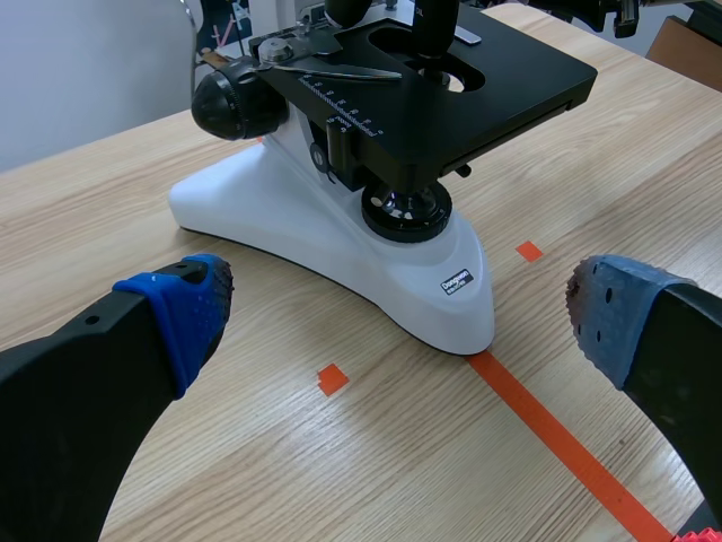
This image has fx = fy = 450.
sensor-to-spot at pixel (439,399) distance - 0.314 metres
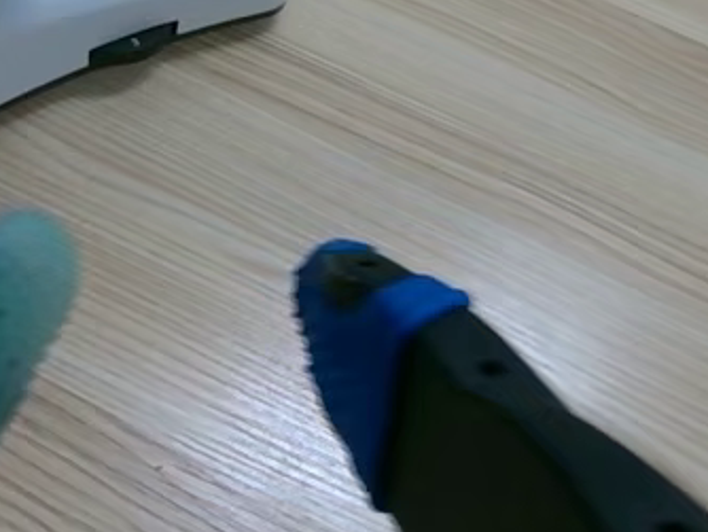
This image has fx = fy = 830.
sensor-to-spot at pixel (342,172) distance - 0.361 metres
